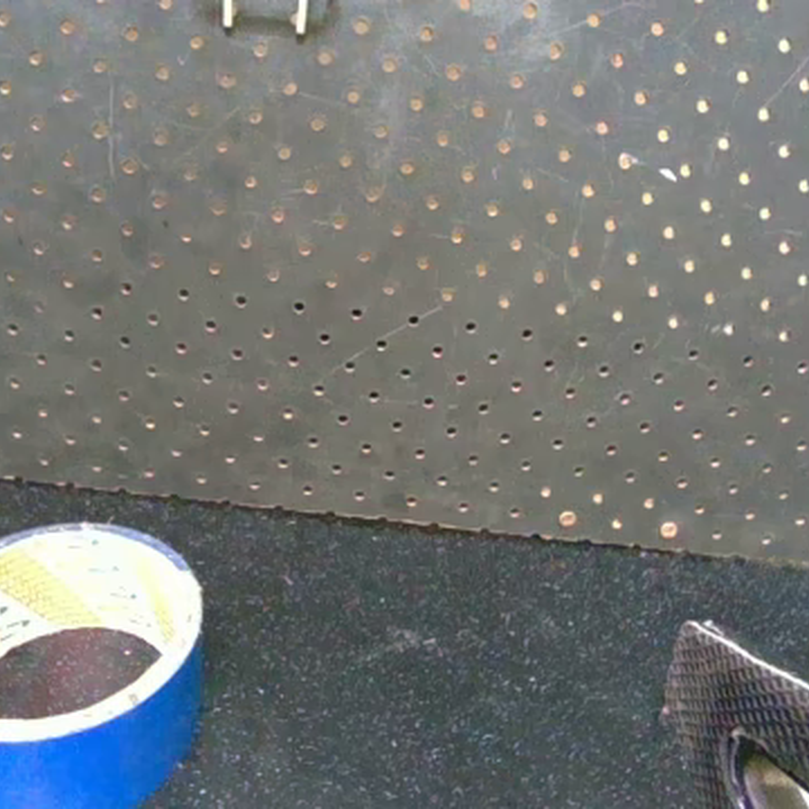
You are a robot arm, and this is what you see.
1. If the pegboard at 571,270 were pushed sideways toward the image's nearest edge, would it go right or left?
right
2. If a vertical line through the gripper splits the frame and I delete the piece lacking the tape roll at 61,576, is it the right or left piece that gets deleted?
right
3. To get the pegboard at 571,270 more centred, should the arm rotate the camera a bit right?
yes
